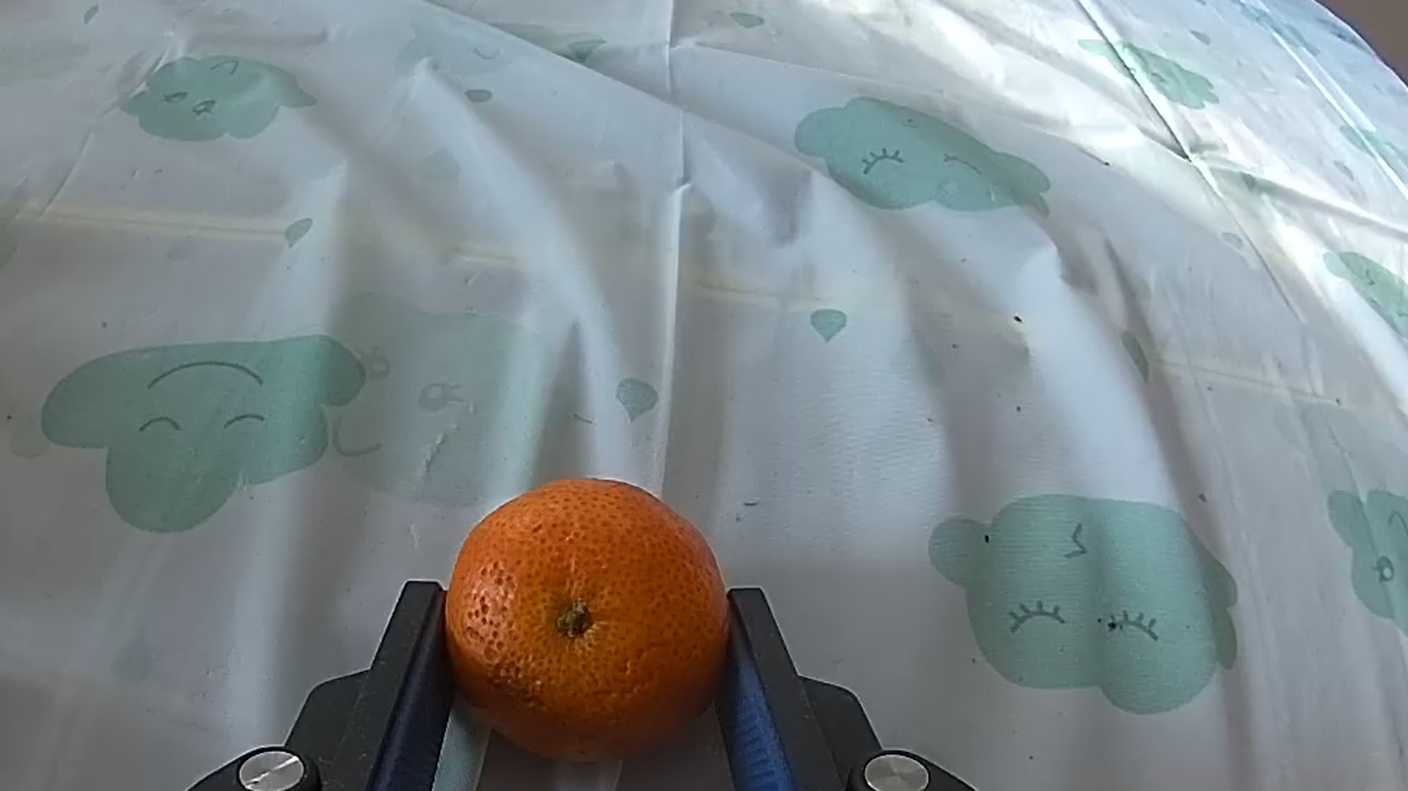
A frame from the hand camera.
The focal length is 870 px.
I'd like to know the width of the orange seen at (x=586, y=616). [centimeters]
around 3.6cm
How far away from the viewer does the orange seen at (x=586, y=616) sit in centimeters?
around 10.2cm
